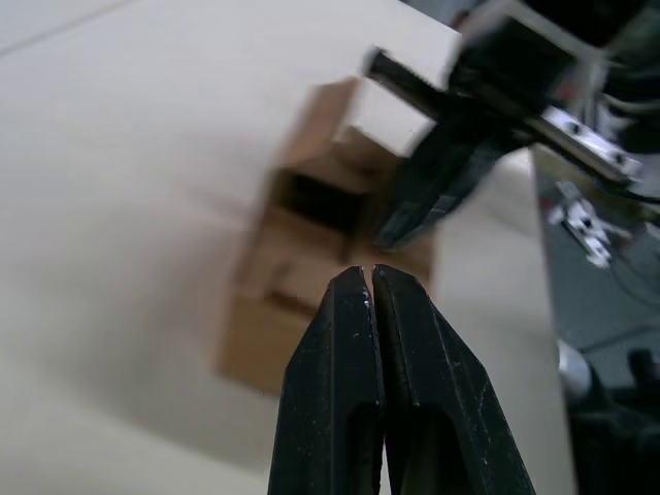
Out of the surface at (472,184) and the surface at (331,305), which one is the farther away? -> the surface at (472,184)
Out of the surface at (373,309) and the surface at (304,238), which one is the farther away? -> the surface at (304,238)
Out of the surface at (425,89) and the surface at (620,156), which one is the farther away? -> the surface at (425,89)
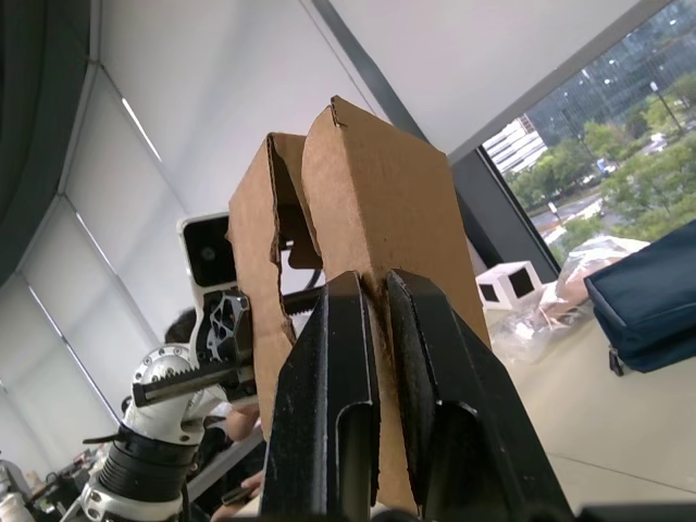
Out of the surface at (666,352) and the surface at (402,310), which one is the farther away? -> the surface at (666,352)
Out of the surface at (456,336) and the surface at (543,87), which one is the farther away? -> the surface at (543,87)
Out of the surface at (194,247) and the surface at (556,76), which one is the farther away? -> the surface at (556,76)
